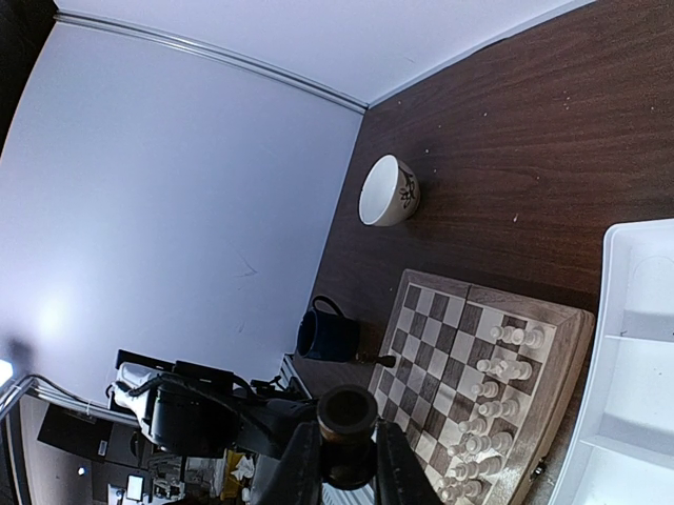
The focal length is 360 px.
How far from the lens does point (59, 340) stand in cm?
72.4

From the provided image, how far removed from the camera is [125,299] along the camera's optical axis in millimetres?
789

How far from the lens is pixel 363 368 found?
57.3 cm

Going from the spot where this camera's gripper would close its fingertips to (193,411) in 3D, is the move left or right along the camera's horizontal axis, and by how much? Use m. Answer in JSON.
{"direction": "left", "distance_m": 0.127}

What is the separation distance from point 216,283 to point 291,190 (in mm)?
307

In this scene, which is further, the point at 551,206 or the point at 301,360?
the point at 301,360

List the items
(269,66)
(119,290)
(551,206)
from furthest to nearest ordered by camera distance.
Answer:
(269,66) > (119,290) > (551,206)

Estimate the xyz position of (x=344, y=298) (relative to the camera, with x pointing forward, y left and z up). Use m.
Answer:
(0.717, -0.005, -0.098)

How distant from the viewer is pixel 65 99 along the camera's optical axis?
0.674 metres

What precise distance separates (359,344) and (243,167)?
21.02 inches

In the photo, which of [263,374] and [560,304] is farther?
[263,374]

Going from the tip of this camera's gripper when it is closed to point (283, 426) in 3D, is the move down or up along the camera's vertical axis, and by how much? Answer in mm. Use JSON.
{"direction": "down", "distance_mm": 79}

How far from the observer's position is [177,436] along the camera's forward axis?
249 millimetres

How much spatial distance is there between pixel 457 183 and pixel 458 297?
0.579ft

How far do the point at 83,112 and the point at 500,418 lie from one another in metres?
1.038

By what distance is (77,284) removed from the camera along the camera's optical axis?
73.8 centimetres

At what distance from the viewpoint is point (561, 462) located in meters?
0.227

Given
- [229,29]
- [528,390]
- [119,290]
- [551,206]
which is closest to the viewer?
[528,390]

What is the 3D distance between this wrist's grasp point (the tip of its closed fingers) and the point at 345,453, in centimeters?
1.7

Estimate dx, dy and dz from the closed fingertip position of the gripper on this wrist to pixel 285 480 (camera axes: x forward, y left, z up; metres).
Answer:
(-0.029, 0.013, 0.007)

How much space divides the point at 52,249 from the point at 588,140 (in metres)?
1.082

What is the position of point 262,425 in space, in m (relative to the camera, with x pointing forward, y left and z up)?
(0.249, 0.062, -0.136)

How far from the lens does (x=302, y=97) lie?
2.987 feet

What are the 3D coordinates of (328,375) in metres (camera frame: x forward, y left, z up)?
(0.686, 0.029, -0.251)

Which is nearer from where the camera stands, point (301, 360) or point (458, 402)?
point (458, 402)

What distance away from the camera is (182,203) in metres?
0.822

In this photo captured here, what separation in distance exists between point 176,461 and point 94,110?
113.2cm
